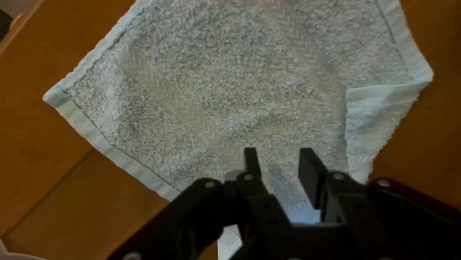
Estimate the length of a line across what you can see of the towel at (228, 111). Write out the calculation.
Physical size ≈ 26.5 cm
Endpoints: (58, 111), (407, 111)
Apparent size = 407 − 58 = 349 px
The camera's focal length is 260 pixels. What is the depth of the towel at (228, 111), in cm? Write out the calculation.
Distance = focal length × physical size ÷ apparent size = 260 × 26.5 ÷ 349 = 19.7 cm
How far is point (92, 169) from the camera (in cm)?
21.2
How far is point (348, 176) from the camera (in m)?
0.130
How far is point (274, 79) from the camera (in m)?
0.195
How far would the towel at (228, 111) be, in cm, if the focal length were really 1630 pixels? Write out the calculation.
Distance = focal length × physical size ÷ apparent size = 1630 × 26.5 ÷ 349 = 123.8 cm
